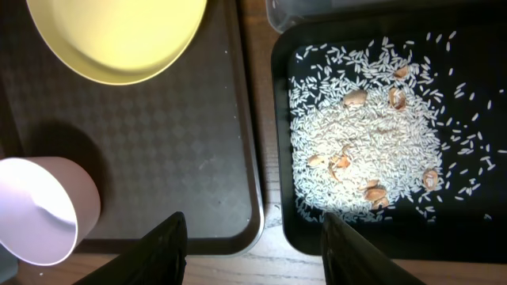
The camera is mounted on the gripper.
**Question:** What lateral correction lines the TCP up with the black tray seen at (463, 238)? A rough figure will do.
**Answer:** right by 19 centimetres

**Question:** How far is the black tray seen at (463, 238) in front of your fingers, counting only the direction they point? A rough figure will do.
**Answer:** around 10 centimetres

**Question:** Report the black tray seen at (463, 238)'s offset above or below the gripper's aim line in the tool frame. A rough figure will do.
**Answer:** down by 10 centimetres

